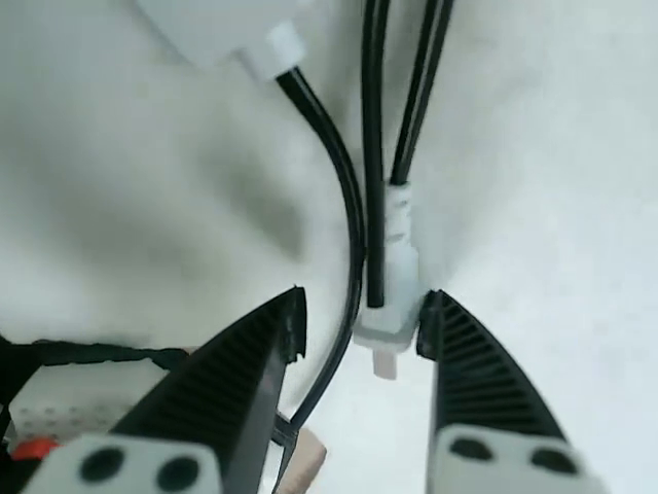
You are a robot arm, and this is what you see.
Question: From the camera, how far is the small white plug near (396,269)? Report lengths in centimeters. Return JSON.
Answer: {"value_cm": 11.5}

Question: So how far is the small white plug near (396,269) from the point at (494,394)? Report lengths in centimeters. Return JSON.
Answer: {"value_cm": 3.8}

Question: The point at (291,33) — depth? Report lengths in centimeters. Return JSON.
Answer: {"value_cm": 8.9}

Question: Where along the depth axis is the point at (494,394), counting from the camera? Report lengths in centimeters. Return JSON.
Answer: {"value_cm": 8.9}

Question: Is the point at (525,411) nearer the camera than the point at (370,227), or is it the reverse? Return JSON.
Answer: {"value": "point at (525,411)"}

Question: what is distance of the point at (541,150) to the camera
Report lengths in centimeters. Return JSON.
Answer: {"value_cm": 9.9}

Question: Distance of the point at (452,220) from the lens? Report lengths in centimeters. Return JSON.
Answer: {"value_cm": 11.1}

